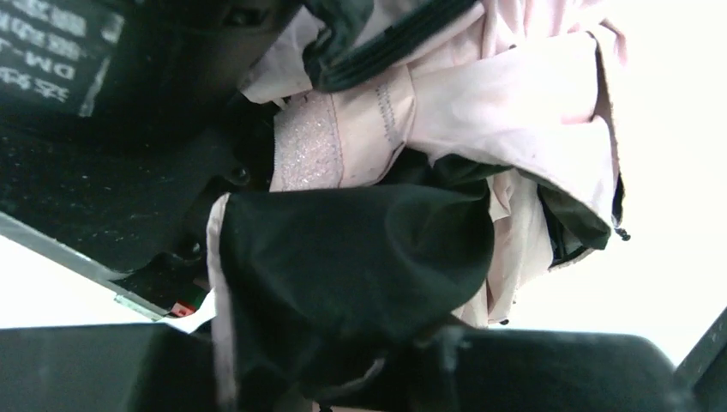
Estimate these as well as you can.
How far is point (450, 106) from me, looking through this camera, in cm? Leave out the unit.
7.6

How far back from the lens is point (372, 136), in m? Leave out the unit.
0.077

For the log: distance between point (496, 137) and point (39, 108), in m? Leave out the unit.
0.075

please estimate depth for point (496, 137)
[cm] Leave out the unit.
7.5

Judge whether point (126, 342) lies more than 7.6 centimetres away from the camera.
no

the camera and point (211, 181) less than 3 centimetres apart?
no

